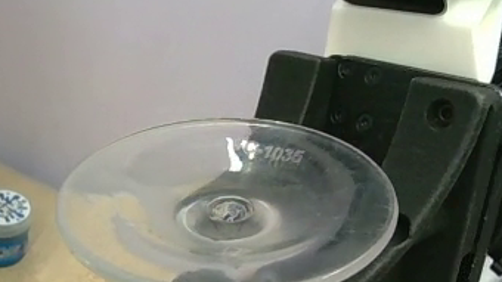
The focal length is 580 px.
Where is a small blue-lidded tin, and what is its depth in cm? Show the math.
Location: (0, 223)
Opposite edges: (0, 189), (0, 266)
Span in the image = 266 - 189 = 77 px
Real span ≈ 9.0 cm
Distance = focal length × real span / span in the image = 580 × 9.0 / 77 = 67.8 cm
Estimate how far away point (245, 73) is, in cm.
69.2
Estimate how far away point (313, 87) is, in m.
0.18
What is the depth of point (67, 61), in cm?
73.9
